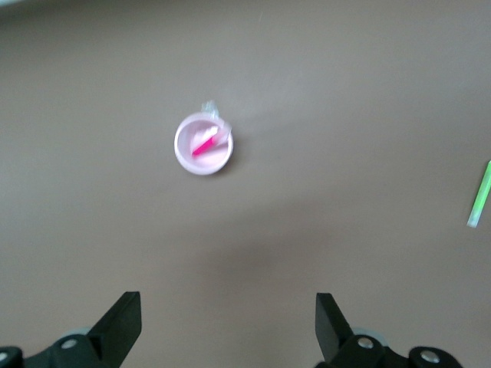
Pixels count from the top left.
How far does the pink marker at pixel [220, 137] sit to either side of the jaws? (in inches) Reply in plain English. -> About 1.5 inches left, I think.
Vertical misalignment, gripper frame, to the pink marker at pixel [220, 137]: how much and which way? (in inches) Reply in plain English. -> The pink marker at pixel [220, 137] is 4.7 inches up.
Determine the axial distance between the fingertips and the pink marker at pixel [220, 137]. (in inches) Reply in plain English. -> Approx. 15.0 inches.
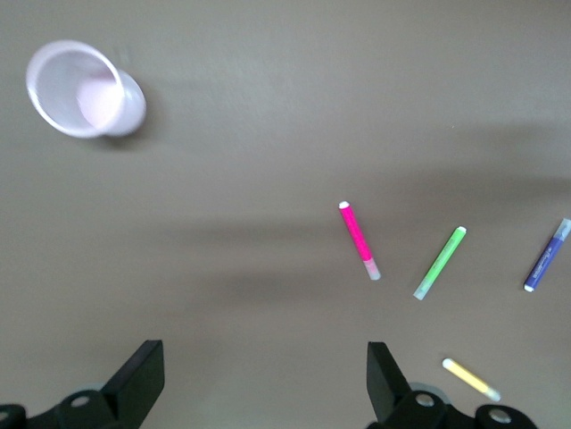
How far does the pink marker at pixel [345, 209] sit to either side of the jaws? (in inches) Reply in plain English. -> About 3.5 inches right, I think.
Vertical misalignment, gripper frame, to the pink marker at pixel [345, 209]: how much and which way? (in inches) Reply in plain English. -> The pink marker at pixel [345, 209] is 1.8 inches up.
Determine the axial distance between the fingertips and the cup at pixel [87, 98]. (in inches) Reply in plain English. -> Approx. 10.9 inches.
